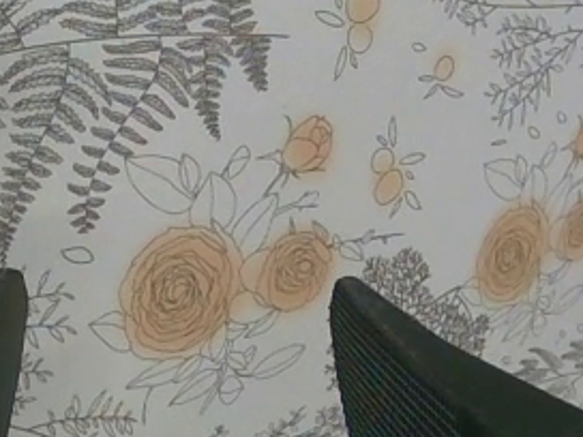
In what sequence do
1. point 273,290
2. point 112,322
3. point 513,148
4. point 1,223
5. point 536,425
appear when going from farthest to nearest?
point 513,148
point 273,290
point 112,322
point 1,223
point 536,425

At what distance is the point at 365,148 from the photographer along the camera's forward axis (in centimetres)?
26.6

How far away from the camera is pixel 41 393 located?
0.22 meters

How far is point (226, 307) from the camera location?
0.819ft

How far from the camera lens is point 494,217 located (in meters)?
0.32

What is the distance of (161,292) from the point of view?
23.3cm

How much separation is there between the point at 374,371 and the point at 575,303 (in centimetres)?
27.1

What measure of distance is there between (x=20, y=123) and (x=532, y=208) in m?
0.21

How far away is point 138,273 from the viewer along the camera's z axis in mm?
226

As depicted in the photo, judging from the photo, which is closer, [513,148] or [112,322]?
[112,322]

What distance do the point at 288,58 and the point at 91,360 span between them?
0.328 feet

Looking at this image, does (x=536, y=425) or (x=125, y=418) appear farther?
(x=125, y=418)

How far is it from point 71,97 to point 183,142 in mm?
35

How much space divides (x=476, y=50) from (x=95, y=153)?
0.14 m

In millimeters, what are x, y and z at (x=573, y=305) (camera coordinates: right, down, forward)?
(115, 36, 367)

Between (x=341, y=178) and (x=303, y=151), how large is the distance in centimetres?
1.9

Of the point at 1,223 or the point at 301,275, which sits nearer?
the point at 1,223

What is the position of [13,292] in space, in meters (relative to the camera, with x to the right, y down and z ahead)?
(-0.047, 0.013, 0.138)

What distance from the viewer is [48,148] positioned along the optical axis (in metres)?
0.20

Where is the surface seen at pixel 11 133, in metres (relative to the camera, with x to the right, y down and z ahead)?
(-0.066, -0.020, 0.192)

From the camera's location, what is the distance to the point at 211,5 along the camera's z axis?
0.22 m

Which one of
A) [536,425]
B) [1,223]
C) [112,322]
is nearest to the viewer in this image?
[536,425]

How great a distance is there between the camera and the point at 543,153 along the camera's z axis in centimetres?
32.3
